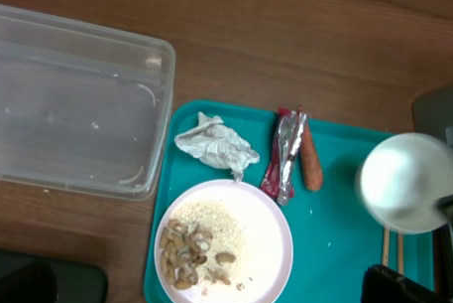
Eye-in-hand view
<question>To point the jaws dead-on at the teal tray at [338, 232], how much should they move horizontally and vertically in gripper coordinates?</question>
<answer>right: 7.5 in, down: 9.0 in</answer>
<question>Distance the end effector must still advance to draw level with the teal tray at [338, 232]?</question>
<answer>12.2 in</answer>
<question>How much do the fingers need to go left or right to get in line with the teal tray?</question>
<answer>right: 7.5 in</answer>
